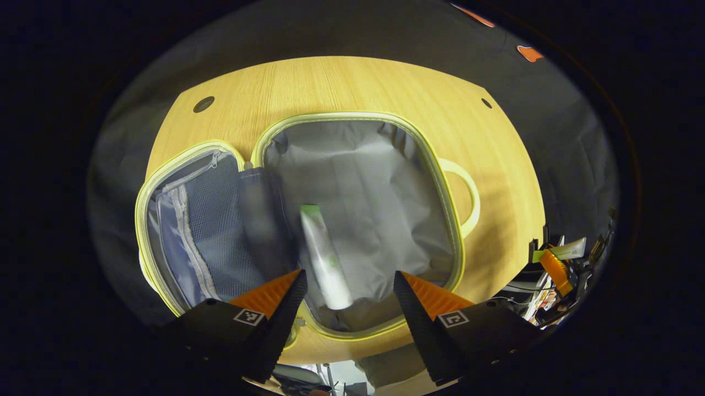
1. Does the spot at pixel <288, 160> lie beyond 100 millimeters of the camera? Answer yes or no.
yes
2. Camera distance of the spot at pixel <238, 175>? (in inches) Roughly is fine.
The depth is 6 inches.
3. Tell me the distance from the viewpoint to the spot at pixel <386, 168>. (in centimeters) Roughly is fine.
I'd estimate 26 centimeters.
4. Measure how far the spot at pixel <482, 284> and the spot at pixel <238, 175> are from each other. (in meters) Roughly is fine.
Roughly 0.50 meters.
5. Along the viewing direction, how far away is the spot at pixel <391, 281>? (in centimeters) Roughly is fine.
Roughly 23 centimeters from the viewpoint.
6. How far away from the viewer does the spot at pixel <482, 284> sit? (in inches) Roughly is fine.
Roughly 11 inches.
